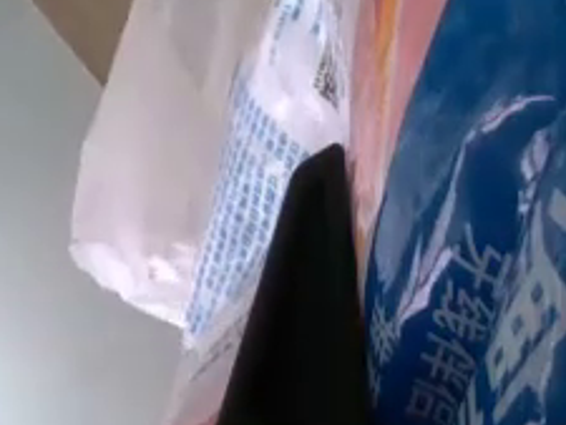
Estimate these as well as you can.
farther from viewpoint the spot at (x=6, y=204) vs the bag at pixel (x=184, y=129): The spot at (x=6, y=204)
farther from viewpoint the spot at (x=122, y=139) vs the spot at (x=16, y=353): The spot at (x=16, y=353)
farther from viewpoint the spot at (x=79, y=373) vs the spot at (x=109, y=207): The spot at (x=79, y=373)
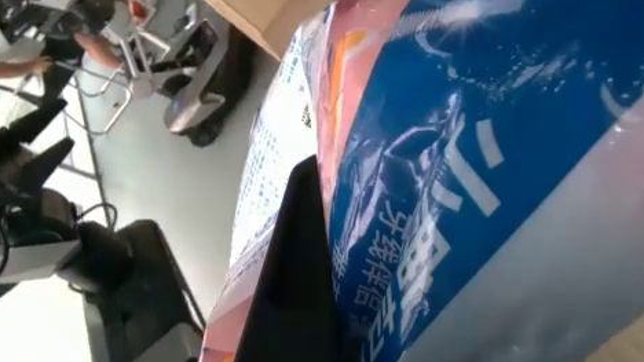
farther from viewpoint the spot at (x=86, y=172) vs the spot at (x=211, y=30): The spot at (x=86, y=172)
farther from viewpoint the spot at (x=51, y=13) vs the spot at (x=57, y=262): The spot at (x=51, y=13)
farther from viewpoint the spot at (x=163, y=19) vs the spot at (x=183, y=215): The spot at (x=163, y=19)
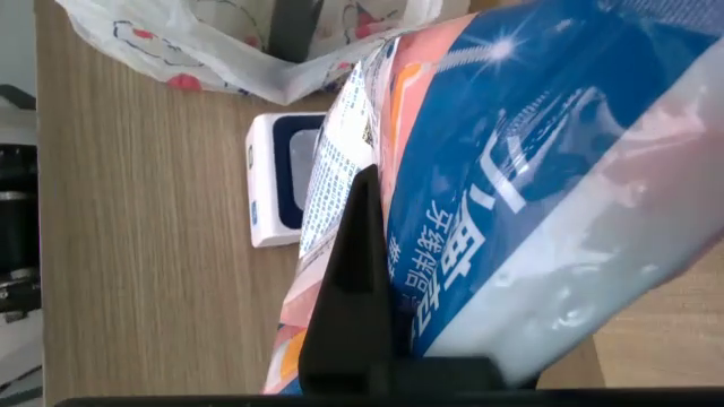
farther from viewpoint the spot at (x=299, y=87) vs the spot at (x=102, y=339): The spot at (x=299, y=87)
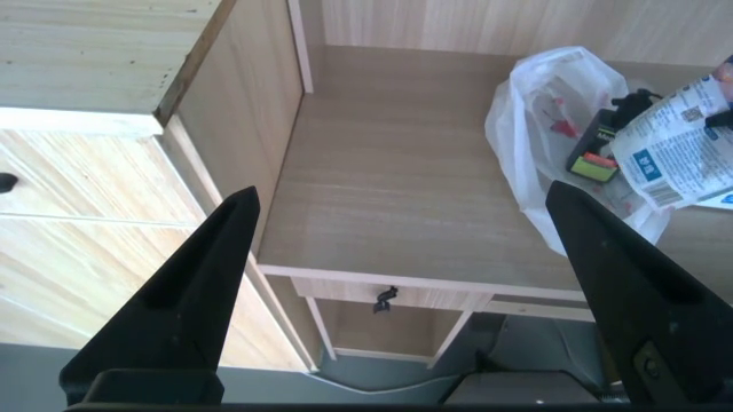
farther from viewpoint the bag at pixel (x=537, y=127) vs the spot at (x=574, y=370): The spot at (x=574, y=370)
